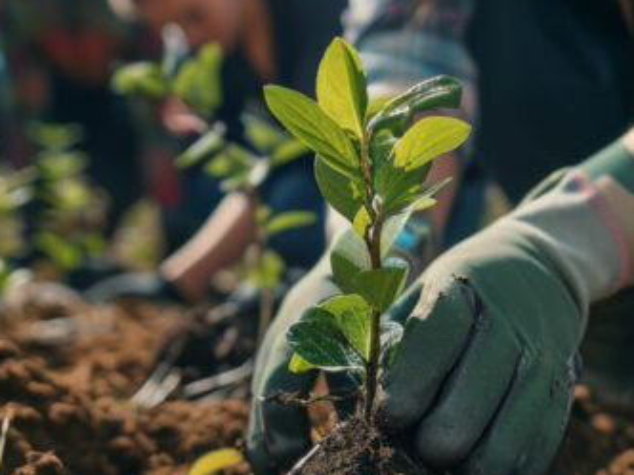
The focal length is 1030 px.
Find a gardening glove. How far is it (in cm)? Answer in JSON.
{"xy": [522, 321], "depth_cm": 60.6}
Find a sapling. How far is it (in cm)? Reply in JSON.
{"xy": [369, 203], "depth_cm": 51.3}
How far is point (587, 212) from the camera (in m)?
0.69
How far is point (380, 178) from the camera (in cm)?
50.8
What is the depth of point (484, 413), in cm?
56.7
